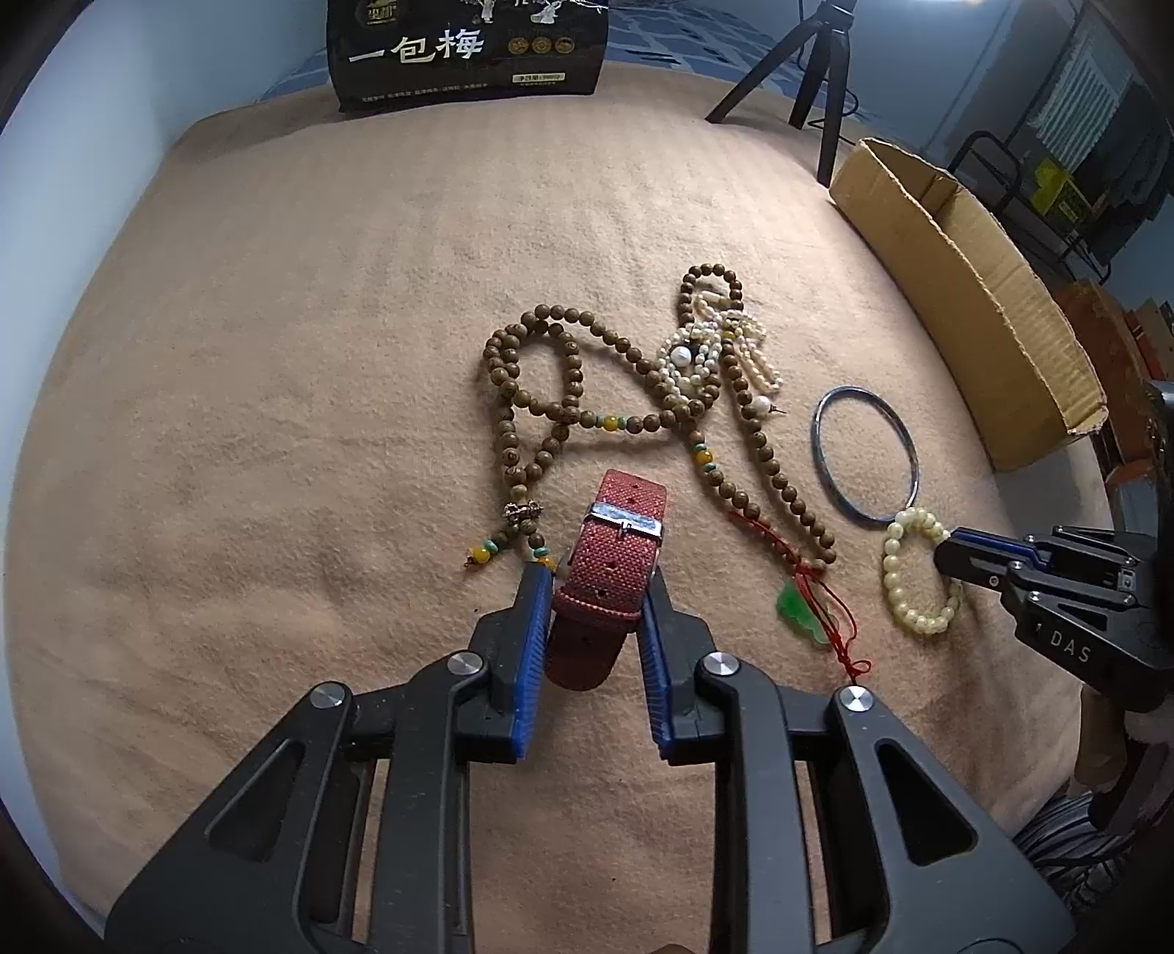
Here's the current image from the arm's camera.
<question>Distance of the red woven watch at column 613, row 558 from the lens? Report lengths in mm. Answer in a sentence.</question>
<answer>The depth of the red woven watch at column 613, row 558 is 103mm.</answer>
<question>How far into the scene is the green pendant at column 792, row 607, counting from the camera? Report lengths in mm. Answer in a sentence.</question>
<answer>From where the picture was taken, the green pendant at column 792, row 607 is about 154mm away.</answer>
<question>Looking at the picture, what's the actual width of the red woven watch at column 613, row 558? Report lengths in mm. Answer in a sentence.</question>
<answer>The red woven watch at column 613, row 558 has a width of 18mm.</answer>
